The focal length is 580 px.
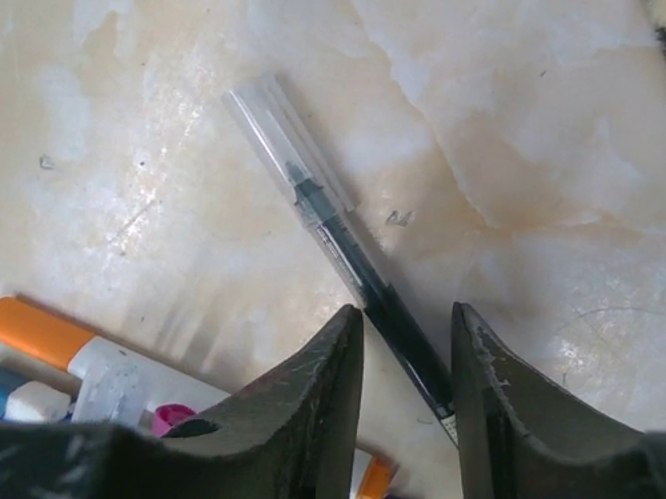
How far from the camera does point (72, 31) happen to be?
0.163m

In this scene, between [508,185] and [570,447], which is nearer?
[570,447]

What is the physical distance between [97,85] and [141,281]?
5.4cm

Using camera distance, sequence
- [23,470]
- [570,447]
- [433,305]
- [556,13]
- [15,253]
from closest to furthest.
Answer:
[23,470] < [570,447] < [556,13] < [433,305] < [15,253]

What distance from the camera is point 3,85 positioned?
0.172 metres

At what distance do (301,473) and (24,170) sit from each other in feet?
0.470

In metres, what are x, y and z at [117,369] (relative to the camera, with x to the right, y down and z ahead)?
(-0.054, 0.030, 0.157)

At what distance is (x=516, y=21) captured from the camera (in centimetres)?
13.2

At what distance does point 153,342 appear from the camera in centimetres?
17.5

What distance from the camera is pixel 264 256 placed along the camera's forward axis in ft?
0.527

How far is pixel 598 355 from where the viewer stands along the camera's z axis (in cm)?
14.1

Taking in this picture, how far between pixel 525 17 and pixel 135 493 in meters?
0.131

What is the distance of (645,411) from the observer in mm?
140

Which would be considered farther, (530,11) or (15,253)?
(15,253)

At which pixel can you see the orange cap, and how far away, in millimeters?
(31,330), 175 millimeters

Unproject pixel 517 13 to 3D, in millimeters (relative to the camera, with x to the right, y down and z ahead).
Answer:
(44, -56, 131)

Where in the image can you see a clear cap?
(291, 151)

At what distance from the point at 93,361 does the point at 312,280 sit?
64 millimetres

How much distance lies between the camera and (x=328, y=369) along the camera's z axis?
101 millimetres
